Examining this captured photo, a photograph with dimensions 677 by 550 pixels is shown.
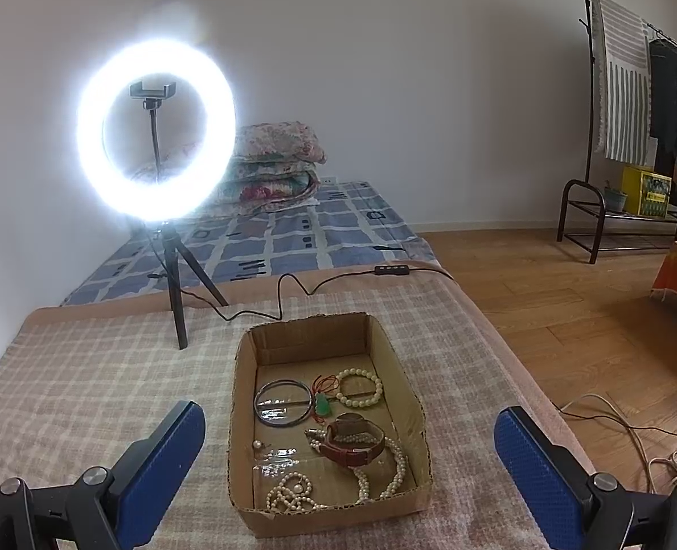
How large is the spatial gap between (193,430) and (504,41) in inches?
82.93

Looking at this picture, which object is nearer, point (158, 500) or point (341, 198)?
point (158, 500)

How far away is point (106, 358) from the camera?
491 millimetres

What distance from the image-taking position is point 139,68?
1.237ft

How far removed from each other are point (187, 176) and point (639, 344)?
1.381 meters

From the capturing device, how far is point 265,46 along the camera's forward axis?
4.595ft

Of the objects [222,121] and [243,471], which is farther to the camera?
[222,121]

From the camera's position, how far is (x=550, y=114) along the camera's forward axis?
5.324ft

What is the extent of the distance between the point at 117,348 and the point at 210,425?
28.6 cm

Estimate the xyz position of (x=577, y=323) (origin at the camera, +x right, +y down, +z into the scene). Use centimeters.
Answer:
(85.0, 15.6, 103.2)

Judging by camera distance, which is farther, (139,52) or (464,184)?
(464,184)

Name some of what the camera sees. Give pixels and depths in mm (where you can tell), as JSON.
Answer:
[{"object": "pearl string", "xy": [293, 492]}, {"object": "watch", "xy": [353, 444]}, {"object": "box", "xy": [415, 401], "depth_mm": 315}, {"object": "wood floor", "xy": [561, 304], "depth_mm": 1151}, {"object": "mattress", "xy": [287, 236], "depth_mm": 1020}, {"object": "clothes rack", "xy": [591, 105], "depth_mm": 1254}]

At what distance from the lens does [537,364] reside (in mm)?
882

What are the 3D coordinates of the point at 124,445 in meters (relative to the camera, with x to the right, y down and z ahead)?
(-0.267, 0.204, 0.337)

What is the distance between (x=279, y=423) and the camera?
14.34 inches

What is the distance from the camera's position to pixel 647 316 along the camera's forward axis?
1.009 metres

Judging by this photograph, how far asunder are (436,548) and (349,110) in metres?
1.704

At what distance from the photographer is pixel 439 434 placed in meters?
0.341
